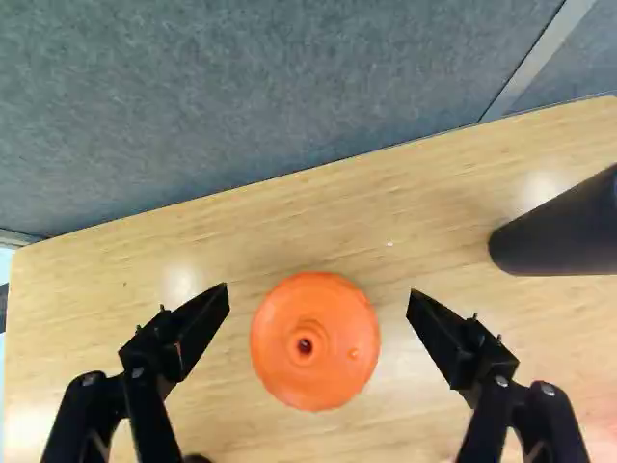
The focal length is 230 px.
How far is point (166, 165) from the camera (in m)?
0.330
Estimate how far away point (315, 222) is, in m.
0.351
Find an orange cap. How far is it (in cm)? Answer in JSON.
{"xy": [315, 328], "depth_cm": 11.1}
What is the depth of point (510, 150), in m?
0.338
